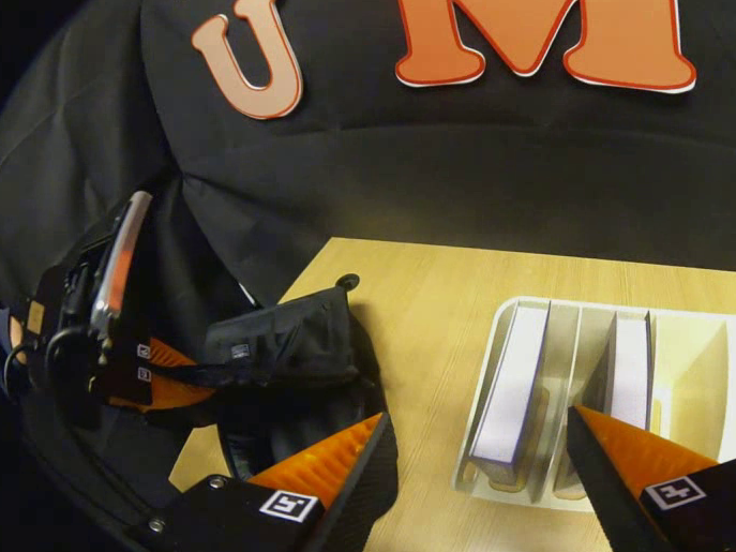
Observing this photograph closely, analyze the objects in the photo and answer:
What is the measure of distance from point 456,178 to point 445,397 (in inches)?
14.73

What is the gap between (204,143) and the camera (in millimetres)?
713

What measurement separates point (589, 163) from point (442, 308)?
351 millimetres

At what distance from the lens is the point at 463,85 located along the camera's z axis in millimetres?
351

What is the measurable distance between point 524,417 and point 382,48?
1.537 feet

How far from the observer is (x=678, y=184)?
31.2 cm

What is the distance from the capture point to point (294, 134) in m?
0.57

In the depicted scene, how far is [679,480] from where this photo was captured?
0.156 feet

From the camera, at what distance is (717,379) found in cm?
18.5

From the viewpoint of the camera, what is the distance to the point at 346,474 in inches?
3.93

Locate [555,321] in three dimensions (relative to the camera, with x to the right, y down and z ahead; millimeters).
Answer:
(192, 55, 318)

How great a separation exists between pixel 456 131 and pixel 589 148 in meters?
0.18

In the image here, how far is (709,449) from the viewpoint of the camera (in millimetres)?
153

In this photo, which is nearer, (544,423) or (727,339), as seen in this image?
(727,339)

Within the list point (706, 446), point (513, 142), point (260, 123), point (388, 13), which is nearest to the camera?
point (706, 446)

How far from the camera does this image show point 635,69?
218 millimetres

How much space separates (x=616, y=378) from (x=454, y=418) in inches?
10.70

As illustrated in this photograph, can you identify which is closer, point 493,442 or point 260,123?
point 493,442

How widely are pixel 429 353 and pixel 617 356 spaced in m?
0.33

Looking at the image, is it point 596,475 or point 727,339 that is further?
point 727,339

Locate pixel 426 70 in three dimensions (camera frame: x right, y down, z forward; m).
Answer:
(0.053, -0.284, 0.351)

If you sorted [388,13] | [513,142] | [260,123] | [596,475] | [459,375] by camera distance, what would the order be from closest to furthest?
[596,475] < [388,13] < [513,142] < [459,375] < [260,123]

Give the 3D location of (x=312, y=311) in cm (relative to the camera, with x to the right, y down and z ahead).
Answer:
(-9.0, 6.2, 54.1)
